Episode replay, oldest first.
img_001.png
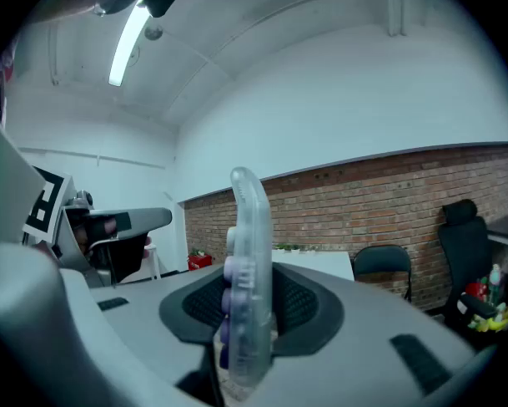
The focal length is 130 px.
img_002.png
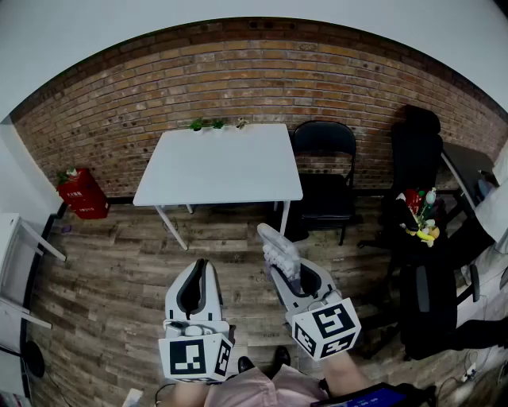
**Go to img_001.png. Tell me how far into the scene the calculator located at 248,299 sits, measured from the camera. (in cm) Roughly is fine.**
It's 8 cm away.

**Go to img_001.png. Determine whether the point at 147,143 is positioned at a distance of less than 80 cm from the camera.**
no

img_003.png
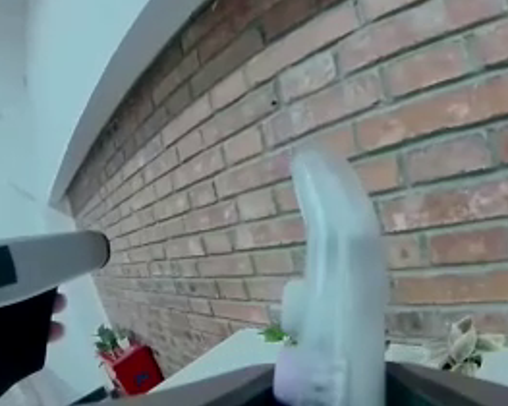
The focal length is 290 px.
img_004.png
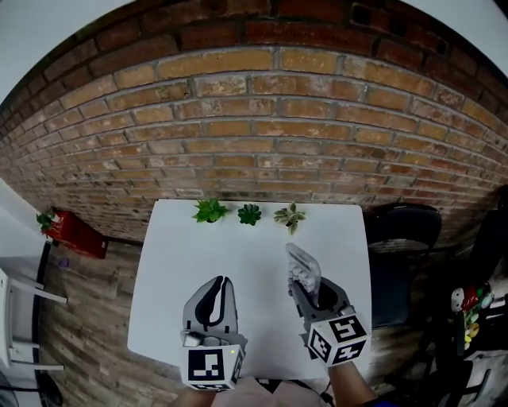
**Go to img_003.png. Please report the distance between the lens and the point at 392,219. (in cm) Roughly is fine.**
36 cm.

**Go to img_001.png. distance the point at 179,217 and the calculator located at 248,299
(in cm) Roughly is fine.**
The distance is about 253 cm.

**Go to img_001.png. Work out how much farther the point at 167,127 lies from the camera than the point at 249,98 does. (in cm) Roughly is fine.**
88 cm more distance.

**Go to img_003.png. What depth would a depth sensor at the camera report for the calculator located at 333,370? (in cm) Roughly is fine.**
It's about 8 cm away.

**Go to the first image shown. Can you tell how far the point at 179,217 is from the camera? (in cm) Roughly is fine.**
About 218 cm from the camera.

